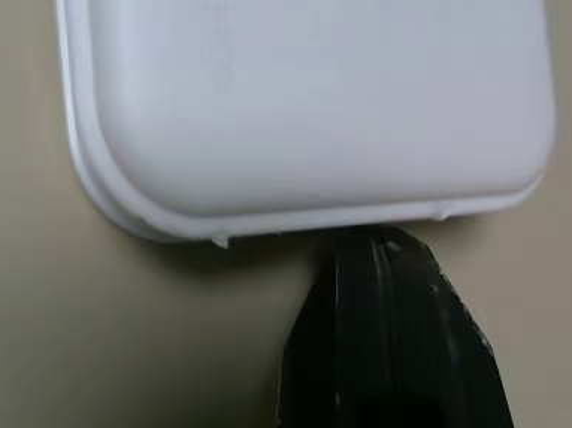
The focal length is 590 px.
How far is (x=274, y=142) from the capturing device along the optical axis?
0.286ft

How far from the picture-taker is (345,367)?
7.8cm

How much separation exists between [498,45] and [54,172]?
8.0 cm

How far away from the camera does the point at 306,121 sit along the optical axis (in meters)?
0.088

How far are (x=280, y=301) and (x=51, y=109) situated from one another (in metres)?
0.050

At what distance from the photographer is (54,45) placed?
9.7 centimetres

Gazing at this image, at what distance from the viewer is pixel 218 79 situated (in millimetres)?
86

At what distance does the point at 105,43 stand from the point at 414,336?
60 mm

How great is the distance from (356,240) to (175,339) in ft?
0.115

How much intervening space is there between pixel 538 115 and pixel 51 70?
8.7 centimetres

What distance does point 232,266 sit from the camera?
0.105 meters

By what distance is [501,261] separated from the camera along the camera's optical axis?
132 mm

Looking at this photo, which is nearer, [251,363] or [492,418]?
[492,418]

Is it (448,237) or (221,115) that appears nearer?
(221,115)

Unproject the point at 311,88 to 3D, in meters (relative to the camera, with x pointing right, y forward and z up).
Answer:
(0.004, 0.089, 0.019)

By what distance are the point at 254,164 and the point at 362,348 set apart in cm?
3.0

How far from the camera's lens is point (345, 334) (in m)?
0.082

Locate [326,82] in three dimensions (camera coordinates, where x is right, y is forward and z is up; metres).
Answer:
(0.006, 0.089, 0.020)

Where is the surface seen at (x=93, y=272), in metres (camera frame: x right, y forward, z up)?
(-0.031, 0.097, -0.009)

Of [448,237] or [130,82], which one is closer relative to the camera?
[130,82]

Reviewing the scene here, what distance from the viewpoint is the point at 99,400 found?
0.318 feet
